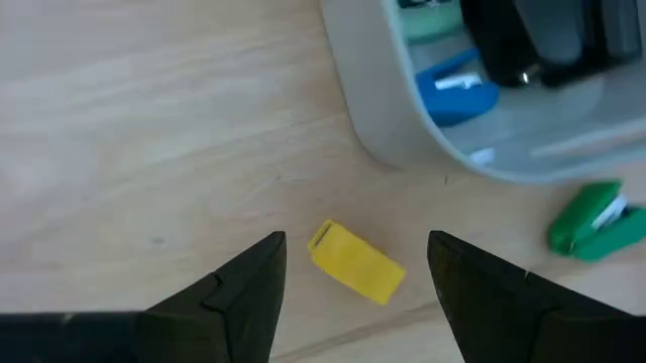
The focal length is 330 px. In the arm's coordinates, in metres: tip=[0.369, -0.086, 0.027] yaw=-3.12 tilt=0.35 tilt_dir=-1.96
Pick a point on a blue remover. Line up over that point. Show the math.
Blue remover: at (456, 93)
Spot straight below the gripper: (345, 232)
Error right in the image: about 0.044 m
Error up in the image: about 0.055 m
Image right, in the arm's axes = (cos(yaw), sin(yaw)) = (cos(-3.12), sin(-3.12)) = (-1.000, -0.022)
Image up, in the arm's axes = (-sin(yaw), cos(yaw)) = (0.022, -1.000)
Move = error right * image right + error up * image up = 0.044 * (-1.000, -0.022) + 0.055 * (0.022, -1.000) = (-0.043, -0.056) m
Goal = tip + move = (0.369, -0.086) + (-0.043, -0.056) = (0.326, -0.142) m
Length of the move = sqrt((-0.043)^2 + (-0.056)^2) = 0.071 m
Lined up already (within 0.02 m)? 0.071 >= 0.02, so no
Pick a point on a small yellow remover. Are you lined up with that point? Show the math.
Small yellow remover: at (355, 263)
Spot straight below the gripper: (345, 232)
Error right in the image: about 0.004 m
Error up in the image: about -0.012 m
Image right, in the arm's axes = (cos(yaw), sin(yaw)) = (cos(-3.12), sin(-3.12)) = (-1.000, -0.022)
Image up, in the arm's axes = (-sin(yaw), cos(yaw)) = (0.022, -1.000)
Move = error right * image right + error up * image up = 0.004 * (-1.000, -0.022) + (-0.012) * (0.022, -1.000) = (-0.004, 0.012) m
Goal = tip + move = (0.369, -0.086) + (-0.004, 0.012) = (0.365, -0.074) m
Length of the move = sqrt((-0.004)^2 + 0.012^2) = 0.013 m
Lined up (within 0.02 m)? 0.013 < 0.02, so yes
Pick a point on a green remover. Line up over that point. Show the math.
Green remover: at (598, 219)
Spot straight below the gripper: (345, 232)
Error right in the image: about 0.116 m
Error up in the image: about 0.002 m
Image right, in the arm's axes = (cos(yaw), sin(yaw)) = (cos(-3.12), sin(-3.12)) = (-1.000, -0.022)
Image up, in the arm's axes = (-sin(yaw), cos(yaw)) = (0.022, -1.000)
Move = error right * image right + error up * image up = 0.116 * (-1.000, -0.022) + 0.002 * (0.022, -1.000) = (-0.116, -0.005) m
Goal = tip + move = (0.369, -0.086) + (-0.116, -0.005) = (0.253, -0.091) m
Length of the move = sqrt((-0.116)^2 + (-0.005)^2) = 0.116 m
Lined up already (within 0.02 m)? 0.116 >= 0.02, so no
